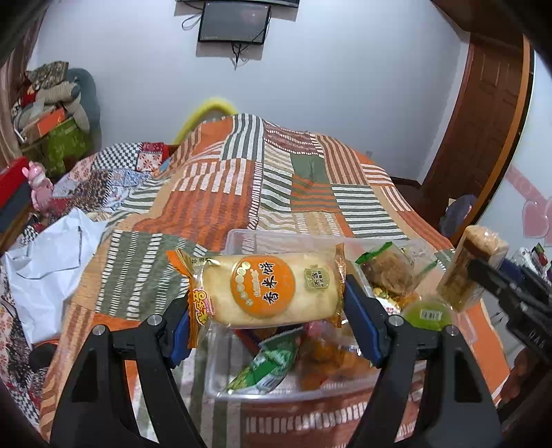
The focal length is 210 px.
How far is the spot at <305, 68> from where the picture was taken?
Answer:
Roughly 1113 mm from the viewpoint.
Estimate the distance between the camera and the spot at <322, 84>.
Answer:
It's roughly 1207 mm from the lens.
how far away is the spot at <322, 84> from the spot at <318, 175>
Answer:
The distance is about 1066 mm.
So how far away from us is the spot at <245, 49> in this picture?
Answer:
Maybe 965 mm.
